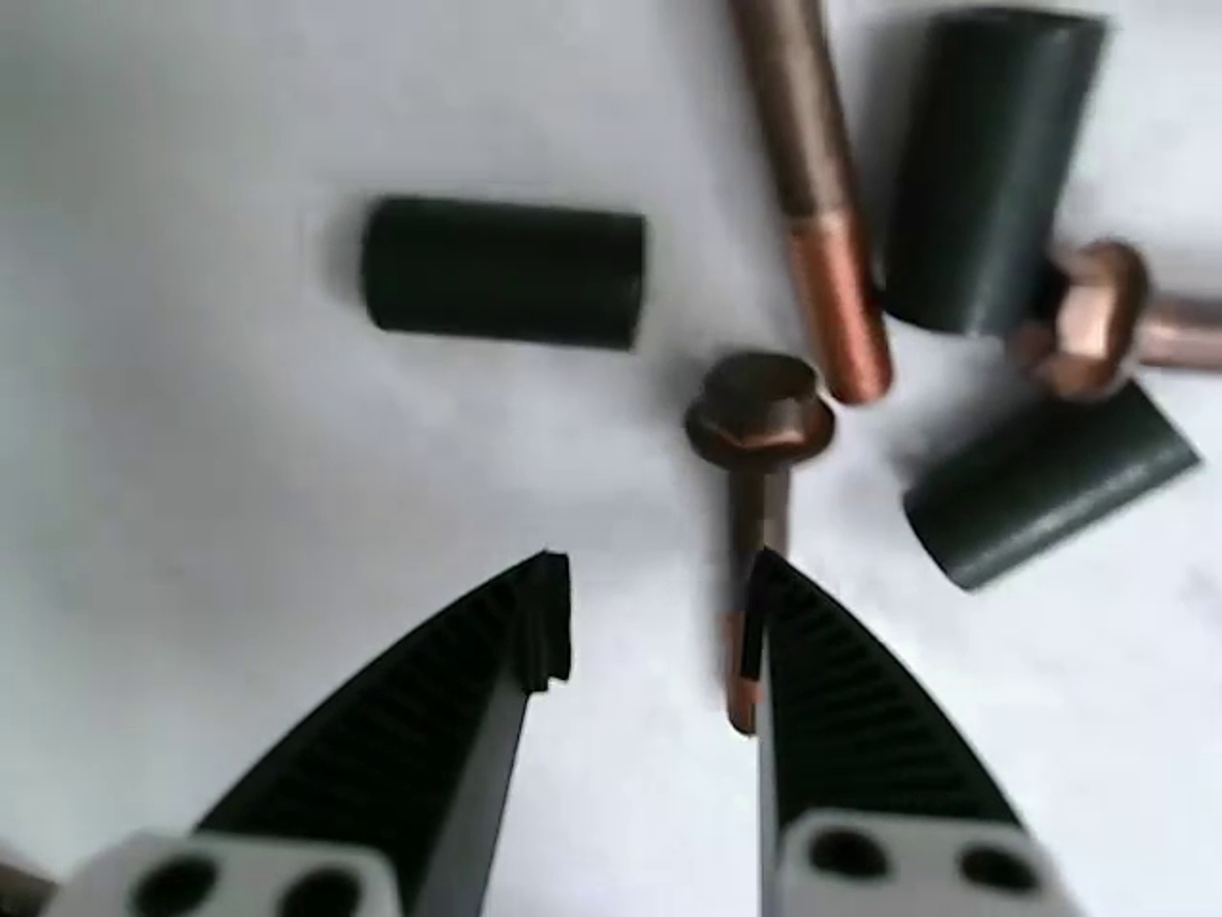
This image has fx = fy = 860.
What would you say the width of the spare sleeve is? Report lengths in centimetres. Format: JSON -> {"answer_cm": 1.8}
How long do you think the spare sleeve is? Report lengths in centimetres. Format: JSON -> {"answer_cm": 3.9}
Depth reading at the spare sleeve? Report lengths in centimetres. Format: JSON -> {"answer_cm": 11.6}
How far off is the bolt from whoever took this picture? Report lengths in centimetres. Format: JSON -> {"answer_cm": 12.6}
